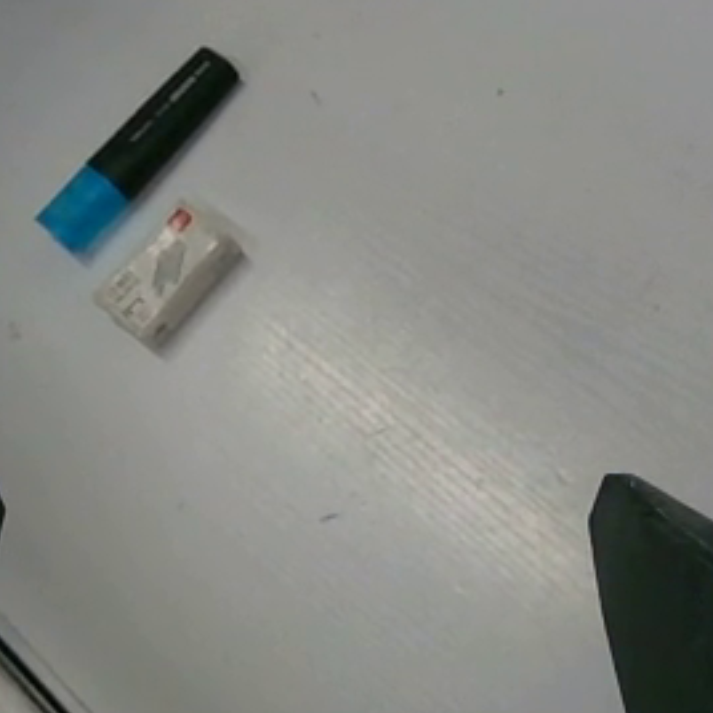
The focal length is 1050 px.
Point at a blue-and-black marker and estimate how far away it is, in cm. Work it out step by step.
Pixel: (137, 155)
Edges: (57, 240), (224, 58)
Size in the image = sqrt((224 - 57)^2 + (240 - 58)^2) = 247 px
Actual size: about 10.5 cm
Distance from the camera = focal length * actual size / size in the image = 1050 * 10.5 / 247 = 44.6 cm
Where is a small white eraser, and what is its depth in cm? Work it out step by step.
Pixel: (190, 256)
Edges: (124, 325), (221, 219)
Size in the image = sqrt((221 - 124)^2 + (325 - 219)^2) = 144 px
Actual size: about 5.6 cm
Distance from the camera = focal length * actual size / size in the image = 1050 * 5.6 / 144 = 40.8 cm
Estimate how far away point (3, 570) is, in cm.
40.4
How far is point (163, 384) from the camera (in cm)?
41.1
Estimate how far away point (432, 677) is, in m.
0.34
